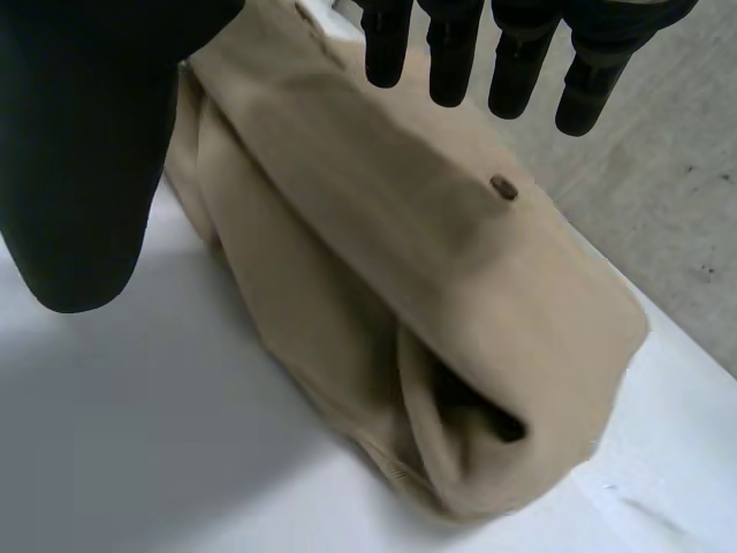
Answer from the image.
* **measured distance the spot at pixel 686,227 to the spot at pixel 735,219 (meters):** 0.050
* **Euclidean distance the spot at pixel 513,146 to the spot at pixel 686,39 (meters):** 0.247
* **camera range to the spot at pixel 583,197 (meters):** 0.663
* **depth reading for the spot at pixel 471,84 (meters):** 0.742
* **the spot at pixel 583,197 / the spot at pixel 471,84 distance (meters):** 0.258
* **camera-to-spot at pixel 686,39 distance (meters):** 0.575
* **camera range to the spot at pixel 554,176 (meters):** 0.683
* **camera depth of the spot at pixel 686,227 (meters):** 0.593
